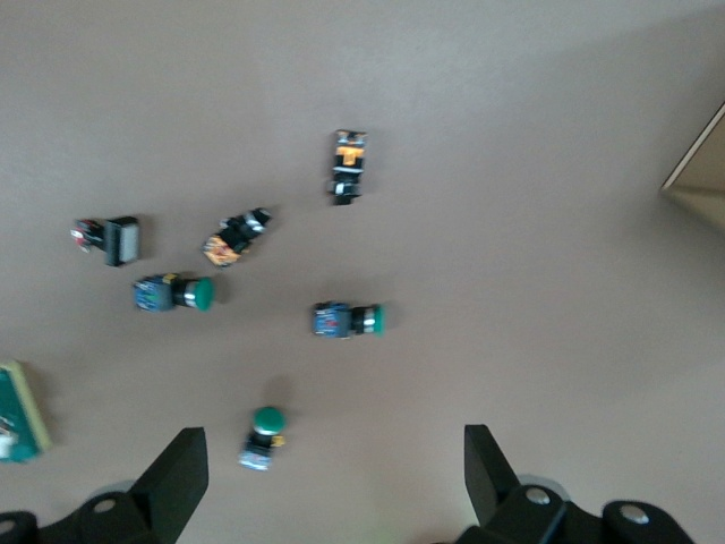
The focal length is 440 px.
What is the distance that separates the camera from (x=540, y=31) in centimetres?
44.1

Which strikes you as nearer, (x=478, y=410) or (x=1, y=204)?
(x=1, y=204)

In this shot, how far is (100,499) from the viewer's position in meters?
0.10

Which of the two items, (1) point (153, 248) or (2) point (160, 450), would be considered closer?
(1) point (153, 248)

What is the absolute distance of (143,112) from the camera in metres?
0.45

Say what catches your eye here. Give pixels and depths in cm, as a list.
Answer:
- switch (17,414): 51.5 cm

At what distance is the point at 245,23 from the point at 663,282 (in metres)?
0.56

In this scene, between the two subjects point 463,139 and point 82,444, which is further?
point 82,444

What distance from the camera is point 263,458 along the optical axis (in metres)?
0.55

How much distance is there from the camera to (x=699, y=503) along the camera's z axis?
64.1 centimetres

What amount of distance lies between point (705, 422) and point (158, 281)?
731mm

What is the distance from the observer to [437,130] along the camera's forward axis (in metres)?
0.47

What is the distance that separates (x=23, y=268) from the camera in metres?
0.49

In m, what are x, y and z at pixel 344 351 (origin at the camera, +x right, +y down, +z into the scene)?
(-0.025, 0.096, 0.540)

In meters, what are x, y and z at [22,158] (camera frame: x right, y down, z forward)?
(-0.359, -0.121, 0.454)

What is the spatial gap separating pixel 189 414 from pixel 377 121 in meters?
0.42

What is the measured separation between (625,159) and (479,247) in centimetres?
18.7

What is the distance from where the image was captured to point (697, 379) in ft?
1.89
